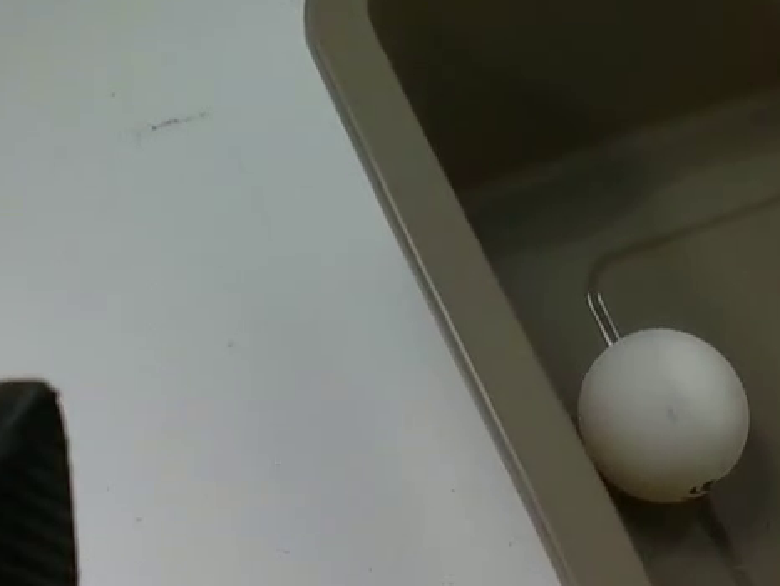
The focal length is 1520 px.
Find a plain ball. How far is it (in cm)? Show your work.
Position in the image: (665, 411)
Edge pixels: (601, 354), (722, 475)
Size in pixels = √((722 − 601)² + (475 − 354)²) = 171 px
Real size ≈ 3.8 cm
Depth = focal length × real size ÷ size in pixels = 1520 × 3.8 ÷ 171 = 33.8 cm
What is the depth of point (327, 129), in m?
0.42
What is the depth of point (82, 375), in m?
0.37
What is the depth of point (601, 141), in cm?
43.7
